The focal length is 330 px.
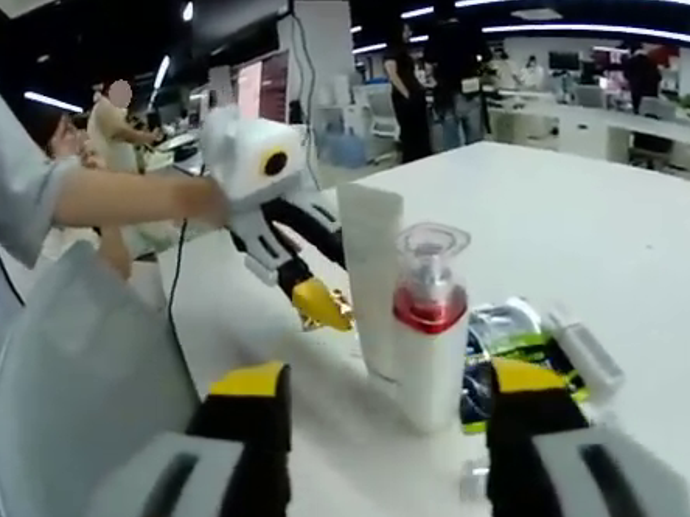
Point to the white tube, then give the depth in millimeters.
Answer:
(369, 275), 210 millimeters

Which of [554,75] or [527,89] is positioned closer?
[554,75]

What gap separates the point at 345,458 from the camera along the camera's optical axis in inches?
8.68

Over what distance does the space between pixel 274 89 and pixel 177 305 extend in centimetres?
59.9

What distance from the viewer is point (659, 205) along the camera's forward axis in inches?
17.81

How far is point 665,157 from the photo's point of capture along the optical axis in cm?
181.7

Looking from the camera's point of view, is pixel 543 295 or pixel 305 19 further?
pixel 305 19

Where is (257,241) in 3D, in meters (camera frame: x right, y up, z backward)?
(-0.073, 0.013, -0.264)

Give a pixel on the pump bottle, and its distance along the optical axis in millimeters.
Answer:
(425, 320), 171 millimeters

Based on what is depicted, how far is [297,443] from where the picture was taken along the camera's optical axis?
238 millimetres

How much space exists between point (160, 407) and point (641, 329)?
1.660ft

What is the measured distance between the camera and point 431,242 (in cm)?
16.7

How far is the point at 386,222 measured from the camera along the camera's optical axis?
0.181 m

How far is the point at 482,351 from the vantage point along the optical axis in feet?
0.937

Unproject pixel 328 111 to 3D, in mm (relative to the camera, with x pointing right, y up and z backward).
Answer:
(-253, 1920, -3970)

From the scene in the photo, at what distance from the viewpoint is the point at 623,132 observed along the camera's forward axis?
1.797 m

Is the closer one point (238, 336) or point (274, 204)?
point (274, 204)

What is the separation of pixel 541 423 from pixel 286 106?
0.799 metres

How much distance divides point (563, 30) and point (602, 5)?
838mm
